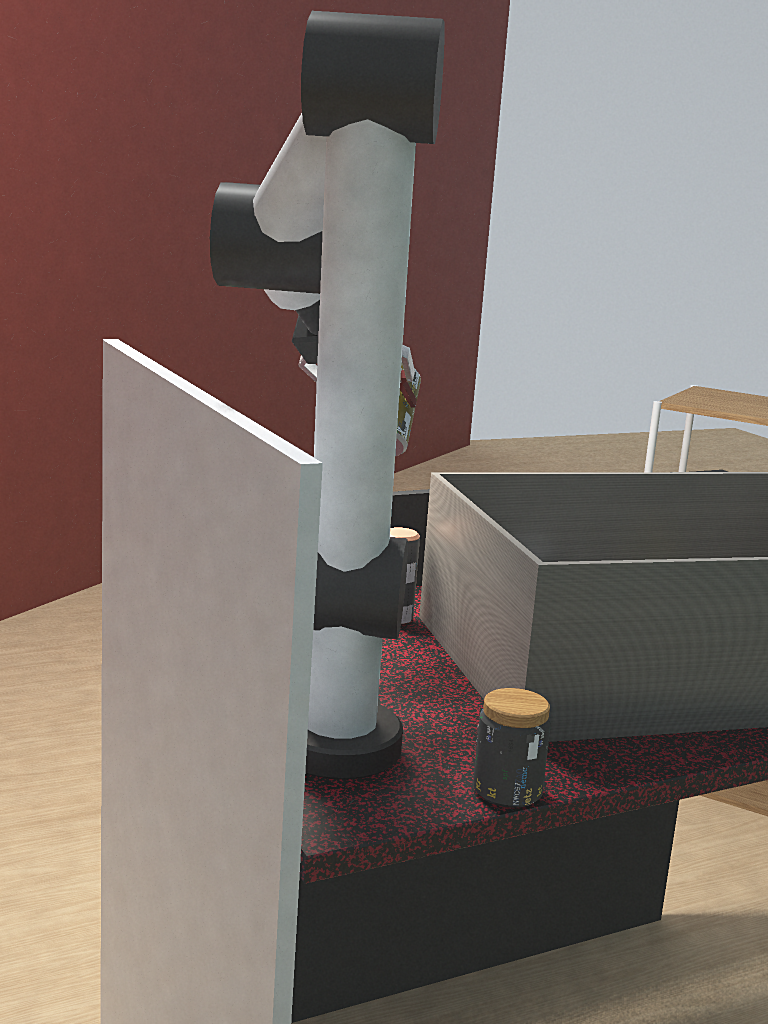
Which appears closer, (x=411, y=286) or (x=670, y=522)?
(x=670, y=522)

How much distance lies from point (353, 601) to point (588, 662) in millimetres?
316

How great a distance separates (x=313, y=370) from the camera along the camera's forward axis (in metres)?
1.500

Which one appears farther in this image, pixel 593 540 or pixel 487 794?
pixel 593 540

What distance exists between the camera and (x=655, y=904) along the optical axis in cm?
246.1

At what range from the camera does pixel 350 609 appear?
1251 mm

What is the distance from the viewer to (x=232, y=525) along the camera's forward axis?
117.4 centimetres

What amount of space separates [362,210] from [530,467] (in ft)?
16.899

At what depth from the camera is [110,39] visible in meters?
3.685

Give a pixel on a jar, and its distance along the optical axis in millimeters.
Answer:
(512, 747), 1232 millimeters

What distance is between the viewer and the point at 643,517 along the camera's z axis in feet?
5.934

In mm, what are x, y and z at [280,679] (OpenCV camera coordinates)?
(-94, 151, 1087)

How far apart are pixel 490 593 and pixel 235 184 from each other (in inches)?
22.56

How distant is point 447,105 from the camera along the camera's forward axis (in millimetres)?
5627

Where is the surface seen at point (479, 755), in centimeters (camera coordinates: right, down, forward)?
(10.0, 25.5, 126.2)

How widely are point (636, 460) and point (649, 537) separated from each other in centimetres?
481.5

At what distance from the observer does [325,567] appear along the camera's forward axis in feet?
4.104
